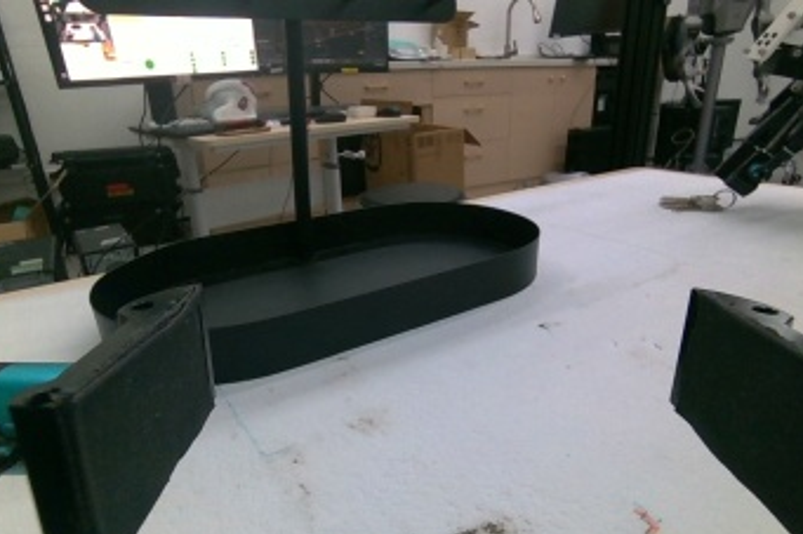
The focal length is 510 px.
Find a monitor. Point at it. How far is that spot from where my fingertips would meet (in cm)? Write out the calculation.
Where the fingertips would meet: pixel (434, 316), depth ~ 11.4 cm
Monitor: pixel (109, 48), depth ~ 141.5 cm
Ahead = object depth - fingertip depth = 141.5 - 11.4 = 130.1 cm
Right of the fingertips ~ -79.5 cm
Down from the fingertips ~ -66.2 cm
Straight-line distance = sqrt(ahead**2 + right**2 + down**2) = sqrt(130.1**2 + (-79.5)**2 + (-66.2)**2) = 166.2 cm
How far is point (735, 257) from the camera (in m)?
0.380
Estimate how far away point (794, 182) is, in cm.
325.5
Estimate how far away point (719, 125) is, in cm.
354.8
